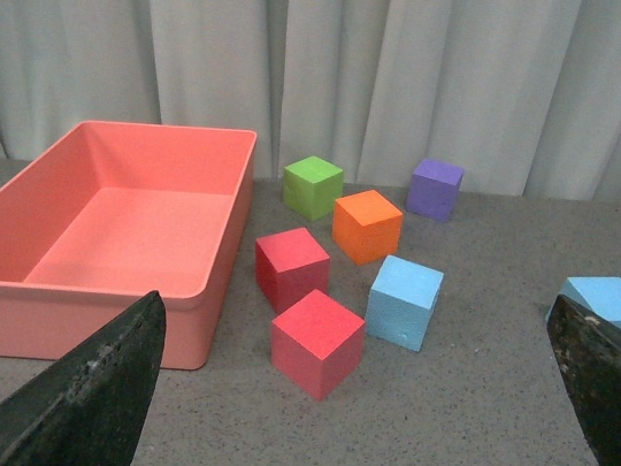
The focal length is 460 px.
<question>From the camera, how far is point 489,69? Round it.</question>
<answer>0.62 metres</answer>
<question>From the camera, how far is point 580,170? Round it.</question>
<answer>0.69 metres</answer>
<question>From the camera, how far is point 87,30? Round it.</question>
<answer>0.61 metres</answer>
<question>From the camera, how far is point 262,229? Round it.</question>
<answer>0.61 metres</answer>
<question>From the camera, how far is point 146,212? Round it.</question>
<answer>0.63 metres</answer>
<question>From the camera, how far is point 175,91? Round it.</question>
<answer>0.67 metres</answer>
